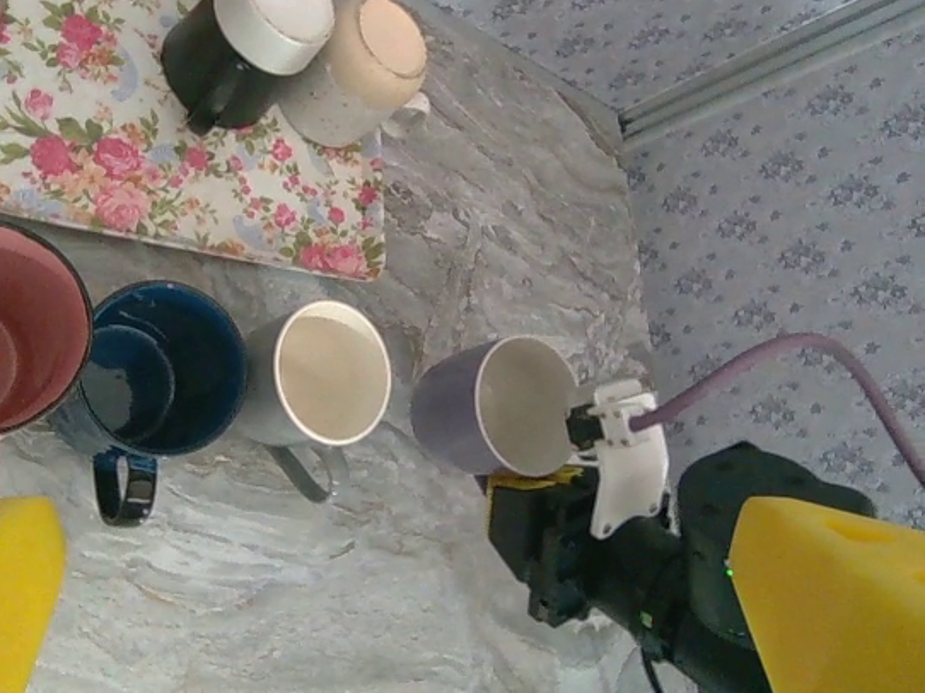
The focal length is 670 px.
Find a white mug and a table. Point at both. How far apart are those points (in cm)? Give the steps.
White mug: pixel (328, 372), depth ≈ 41.3 cm
Table: pixel (260, 599), depth ≈ 42.5 cm
Gap in the image plane ≈ 15.3 cm
Depth gap = 42.5 − 41.3 = 1.2 cm
Distance = √(gap in the image plane² + depth gap²) = √(15.3² + 1.2²) = 15.3 cm
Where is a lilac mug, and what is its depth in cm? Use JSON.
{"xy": [499, 407], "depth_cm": 44.7}
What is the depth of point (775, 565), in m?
0.083
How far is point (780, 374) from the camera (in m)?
0.770
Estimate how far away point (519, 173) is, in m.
0.726
